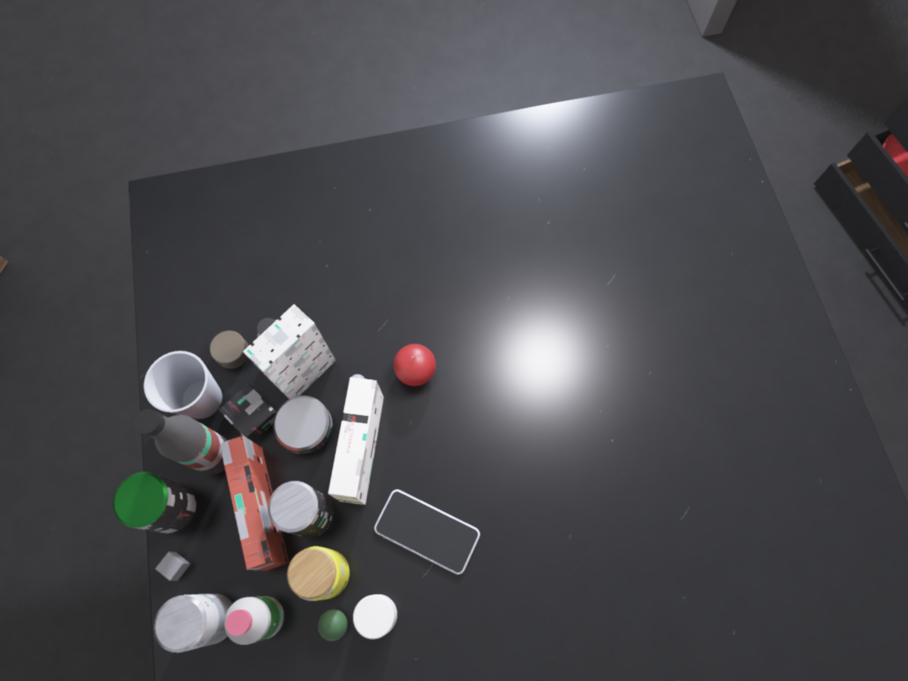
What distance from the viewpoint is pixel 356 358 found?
1.082m

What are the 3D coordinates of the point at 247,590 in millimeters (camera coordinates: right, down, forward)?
(-296, 359, 965)

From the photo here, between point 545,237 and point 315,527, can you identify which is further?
point 545,237

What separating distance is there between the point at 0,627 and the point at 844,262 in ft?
7.666

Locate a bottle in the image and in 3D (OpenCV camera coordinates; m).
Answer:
(253, 620), at (-0.256, 0.357, 0.859)

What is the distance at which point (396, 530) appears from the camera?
0.983 metres

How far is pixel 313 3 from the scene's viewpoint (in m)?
2.200

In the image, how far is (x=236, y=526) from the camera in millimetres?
996

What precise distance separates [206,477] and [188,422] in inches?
6.47

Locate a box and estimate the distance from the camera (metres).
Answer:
(291,352), 0.932 metres

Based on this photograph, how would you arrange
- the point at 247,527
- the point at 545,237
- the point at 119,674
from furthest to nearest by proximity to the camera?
1. the point at 119,674
2. the point at 545,237
3. the point at 247,527

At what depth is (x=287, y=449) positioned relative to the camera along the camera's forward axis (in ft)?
3.349

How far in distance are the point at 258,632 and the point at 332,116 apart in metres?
1.590

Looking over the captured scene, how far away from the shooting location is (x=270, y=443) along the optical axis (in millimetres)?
1037

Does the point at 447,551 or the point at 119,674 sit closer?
the point at 447,551

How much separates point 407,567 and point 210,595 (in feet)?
0.888

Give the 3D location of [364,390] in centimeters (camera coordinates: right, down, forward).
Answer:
(-12.9, 7.1, 96.5)

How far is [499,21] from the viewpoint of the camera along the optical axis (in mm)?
2163

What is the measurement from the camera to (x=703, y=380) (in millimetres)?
1061
